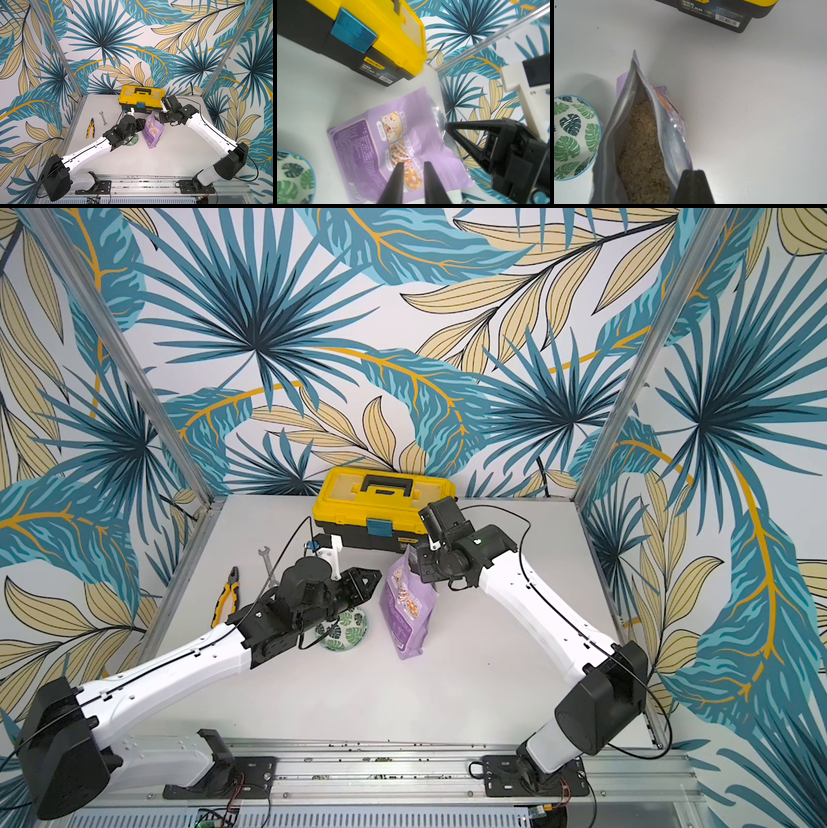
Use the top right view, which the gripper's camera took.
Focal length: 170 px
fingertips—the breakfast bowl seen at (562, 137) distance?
~12.8in

